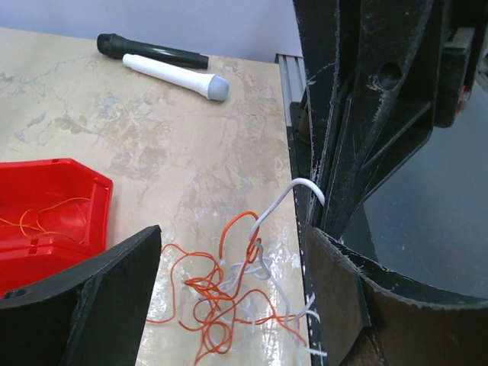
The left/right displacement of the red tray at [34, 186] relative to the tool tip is 26.8 cm left.
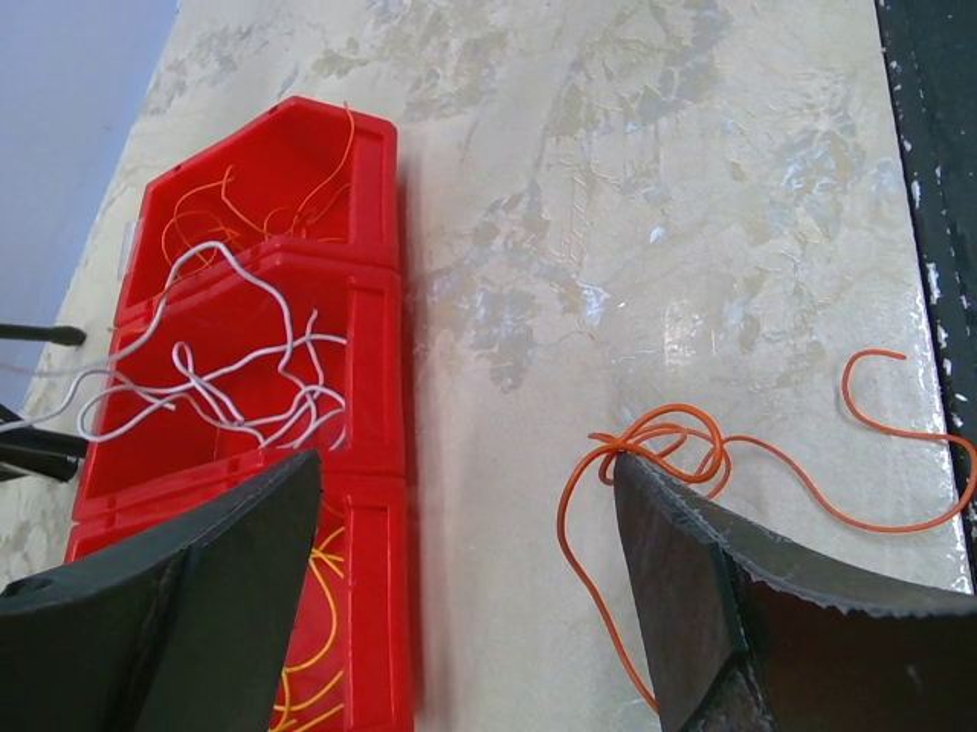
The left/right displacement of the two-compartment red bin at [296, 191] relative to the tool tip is 13.3 cm left.
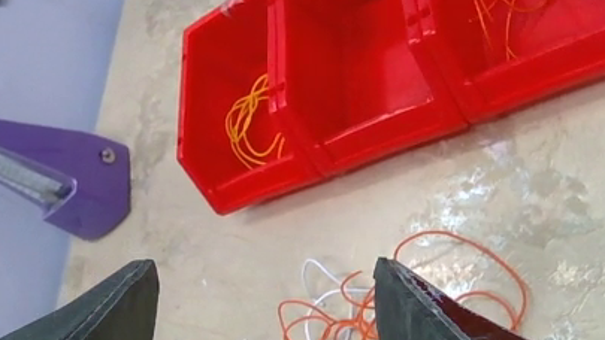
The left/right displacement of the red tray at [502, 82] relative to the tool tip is 14.6 cm right.
